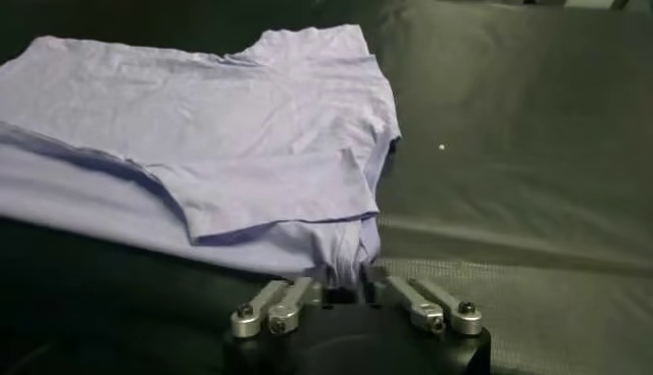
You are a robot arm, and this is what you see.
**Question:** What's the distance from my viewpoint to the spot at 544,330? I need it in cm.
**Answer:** about 22.3 cm

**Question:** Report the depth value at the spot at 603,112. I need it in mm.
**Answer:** about 367 mm

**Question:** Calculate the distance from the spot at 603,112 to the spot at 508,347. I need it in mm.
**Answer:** about 306 mm

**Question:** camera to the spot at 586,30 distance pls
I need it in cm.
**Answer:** about 48.8 cm

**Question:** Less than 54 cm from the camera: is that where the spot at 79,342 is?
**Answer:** yes

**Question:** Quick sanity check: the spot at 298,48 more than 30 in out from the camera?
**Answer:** no

